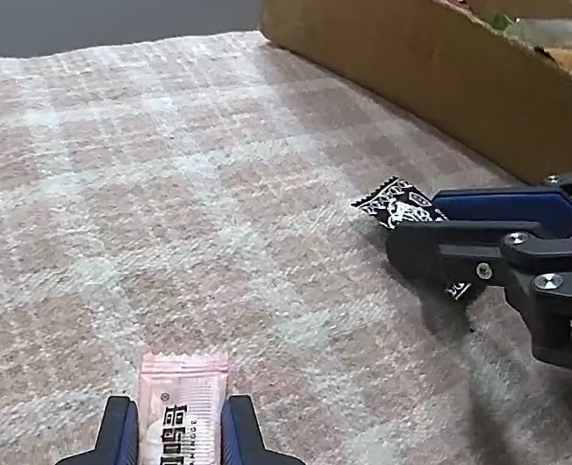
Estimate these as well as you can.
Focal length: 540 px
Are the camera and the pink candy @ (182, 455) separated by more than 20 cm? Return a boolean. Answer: false
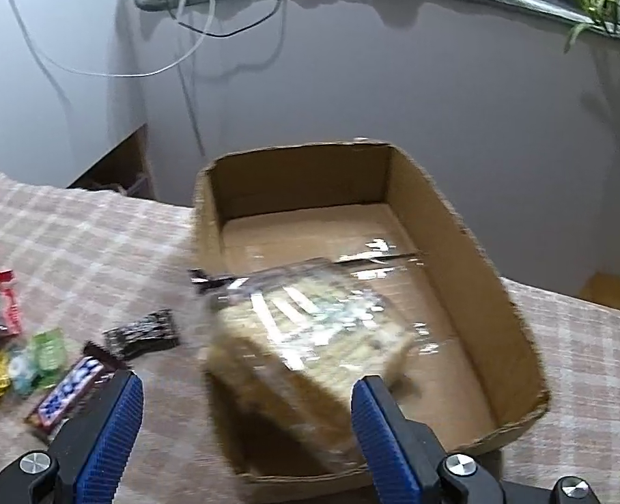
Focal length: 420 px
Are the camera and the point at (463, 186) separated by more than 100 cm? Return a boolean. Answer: false
